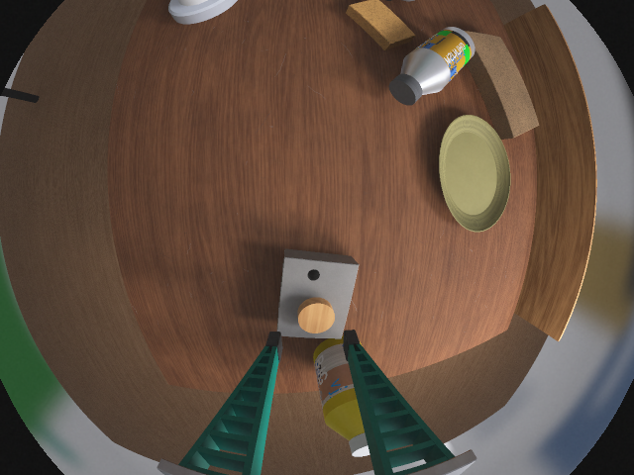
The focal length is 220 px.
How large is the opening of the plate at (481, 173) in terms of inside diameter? 14.1 cm
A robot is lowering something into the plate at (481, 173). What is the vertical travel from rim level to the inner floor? 1.3 cm
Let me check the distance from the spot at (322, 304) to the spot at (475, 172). 23.7 cm
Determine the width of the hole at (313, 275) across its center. 1.1 cm
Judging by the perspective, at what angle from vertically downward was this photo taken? 15°
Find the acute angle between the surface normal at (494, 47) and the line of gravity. 0°
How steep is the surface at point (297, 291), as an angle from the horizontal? 0°
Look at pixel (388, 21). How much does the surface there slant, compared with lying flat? 0°
